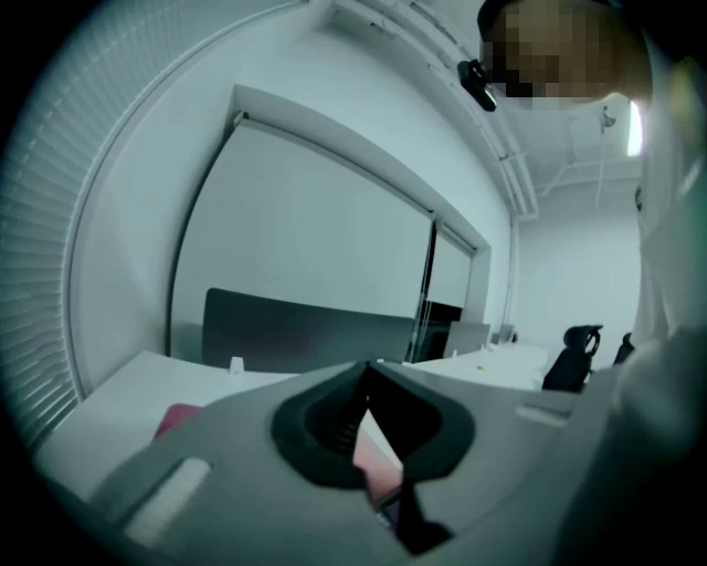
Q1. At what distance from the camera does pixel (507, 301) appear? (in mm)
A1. 2062 mm

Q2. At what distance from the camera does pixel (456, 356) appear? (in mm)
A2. 1044 mm

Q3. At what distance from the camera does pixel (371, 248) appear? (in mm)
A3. 908 mm

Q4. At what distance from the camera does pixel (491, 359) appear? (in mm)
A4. 1025 mm

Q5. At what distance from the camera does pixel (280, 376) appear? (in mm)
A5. 473 mm

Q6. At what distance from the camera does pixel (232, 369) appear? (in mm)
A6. 396 mm

